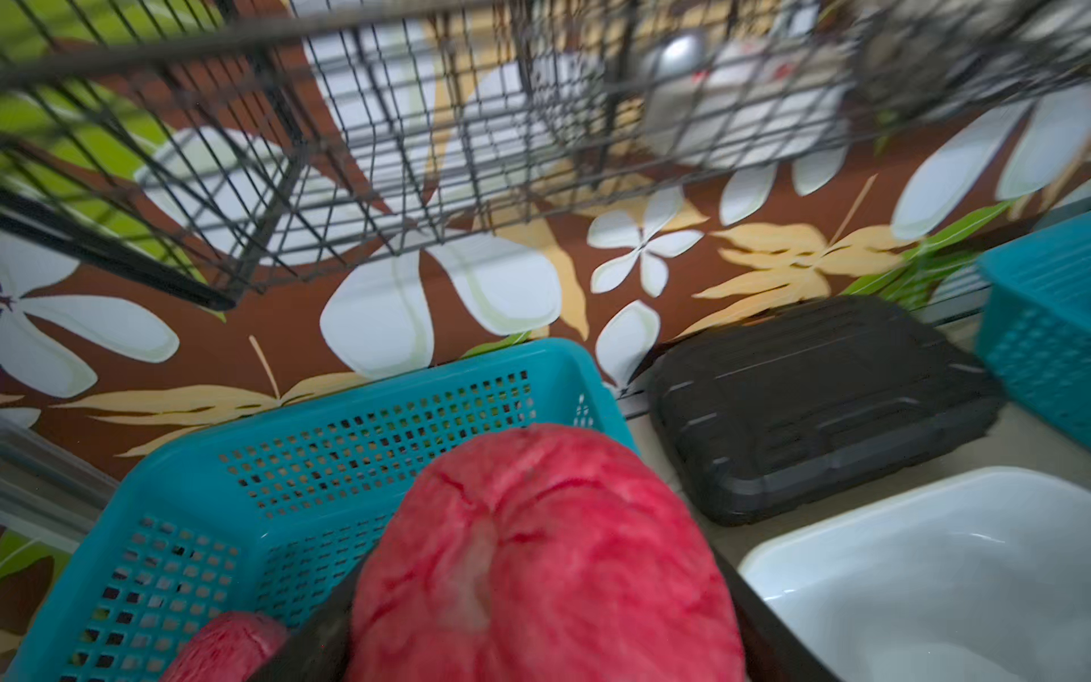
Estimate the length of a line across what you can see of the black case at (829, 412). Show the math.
Actual size: about 14.9 cm
Opposite edges: (793, 308), (855, 484)
Size in the image = sqrt((855 - 793)^2 + (484 - 308)^2) = 187 px
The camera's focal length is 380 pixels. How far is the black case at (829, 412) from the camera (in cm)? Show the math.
Distance from the camera = focal length * actual size / size in the image = 380 * 14.9 / 187 = 30.3 cm
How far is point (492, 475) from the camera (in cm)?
6.6
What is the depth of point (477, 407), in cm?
32.4
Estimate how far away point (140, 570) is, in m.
0.26
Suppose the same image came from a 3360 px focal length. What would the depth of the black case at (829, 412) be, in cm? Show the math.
Distance from the camera = focal length * actual size / size in the image = 3360 * 14.9 / 187 = 267.7 cm
